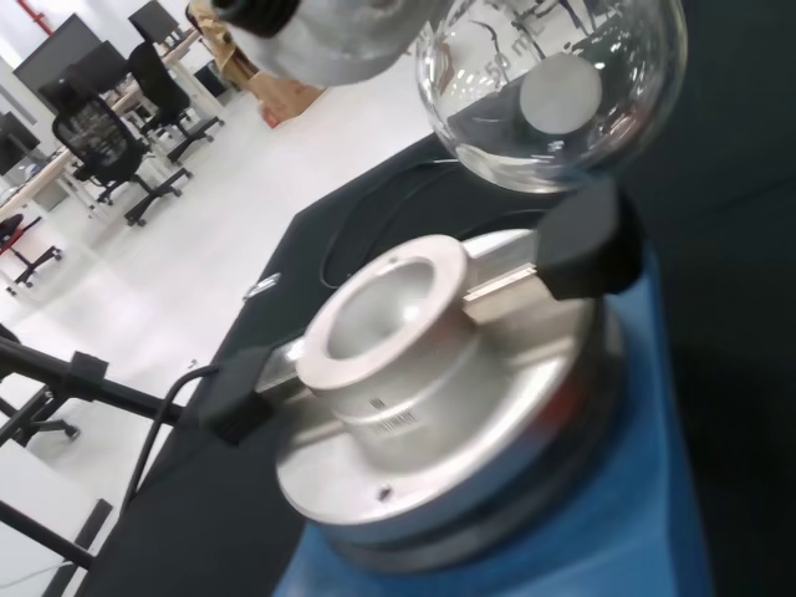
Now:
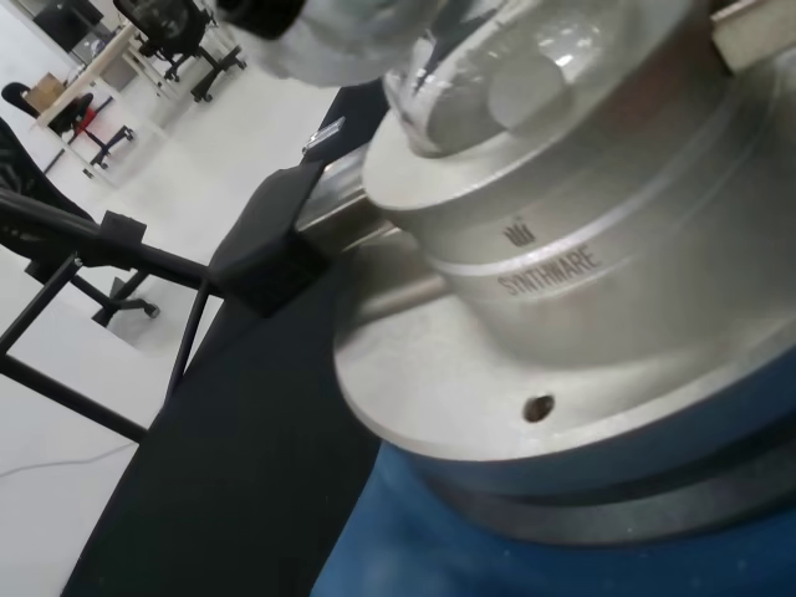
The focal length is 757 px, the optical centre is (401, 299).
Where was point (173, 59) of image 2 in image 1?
[108, 184]
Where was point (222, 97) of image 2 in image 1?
[155, 222]
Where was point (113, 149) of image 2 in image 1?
[40, 268]
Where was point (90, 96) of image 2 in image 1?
[20, 217]
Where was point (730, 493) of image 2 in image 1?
[477, 535]
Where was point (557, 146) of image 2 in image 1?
[392, 362]
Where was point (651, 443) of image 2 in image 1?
[433, 508]
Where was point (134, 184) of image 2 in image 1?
[61, 304]
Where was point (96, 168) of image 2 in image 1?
[20, 286]
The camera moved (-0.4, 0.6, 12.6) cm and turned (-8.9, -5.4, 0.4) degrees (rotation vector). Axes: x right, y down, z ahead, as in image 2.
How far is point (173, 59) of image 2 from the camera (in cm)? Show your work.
Same point in image 1: (108, 184)
Lens distortion: small
Corrected for the turn = (108, 184) rotated by (8.9, 5.4, -0.4) degrees = (177, 67)
Parallax in y = 67 - 59 = 8 px, too small to triangulate
Depth by eye ≈ 554.7 cm
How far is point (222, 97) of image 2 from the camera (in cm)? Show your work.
Same point in image 1: (155, 222)
Lens distortion: small
Corrected for the turn = (155, 222) rotated by (8.9, 5.4, -0.4) degrees = (225, 105)
Parallax in y = 105 - 97 = 8 px, too small to triangulate
Depth by eye ≈ 483.1 cm
